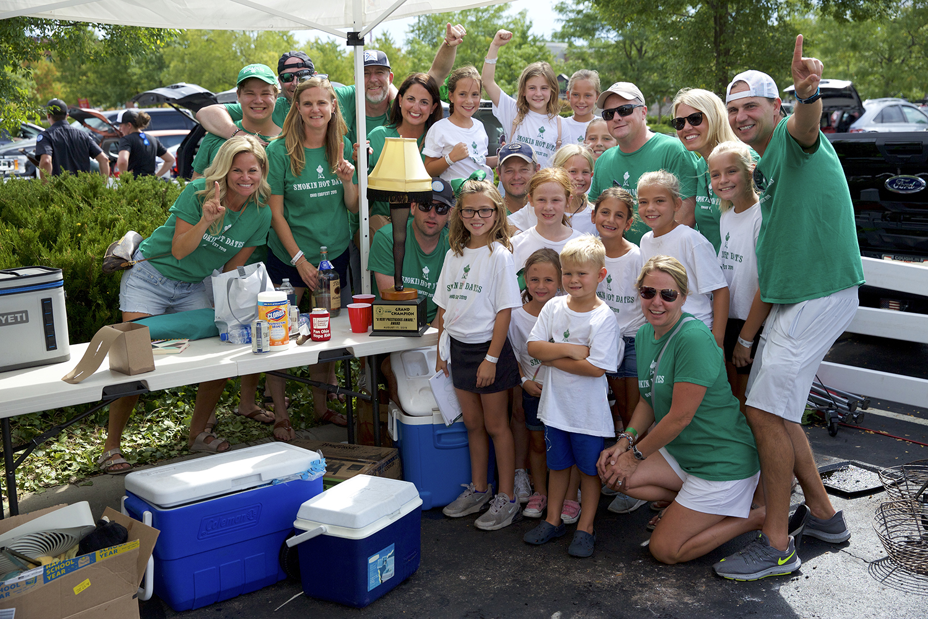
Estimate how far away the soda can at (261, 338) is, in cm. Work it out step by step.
Edges: (258, 319), (260, 353)
Real size ≈ 16.7 cm
Size in the image = √((260 − 258)² + (353 − 319)²) = 34 px
Focal length ≈ 730 px
Distance from the camera = focal length × real size / size in the image = 730 × 16.7 / 34 = 358.6 cm
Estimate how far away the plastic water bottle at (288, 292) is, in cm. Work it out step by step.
Edges: (284, 278), (295, 305)
Real size ≈ 16.0 cm
Size in the image = √((295 − 284)² + (305 − 278)²) = 29 px
Distance from the camera = focal length × real size / size in the image = 730 × 16.0 / 29 = 402.8 cm
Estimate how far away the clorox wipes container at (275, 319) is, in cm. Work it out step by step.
Edges: (271, 290), (276, 350)
Real size ≈ 29.7 cm
Size in the image = √((276 − 271)² + (350 − 290)²) = 60 px
Distance from the camera = focal length × real size / size in the image = 730 × 29.7 / 60 = 361.4 cm
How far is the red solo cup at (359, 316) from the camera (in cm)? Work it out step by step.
Edges: (359, 302), (359, 333)
Real size ≈ 17.1 cm
Size in the image = 333 − 302 = 31 px
Distance from the camera = focal length × real size / size in the image = 730 × 17.1 / 31 = 402.7 cm
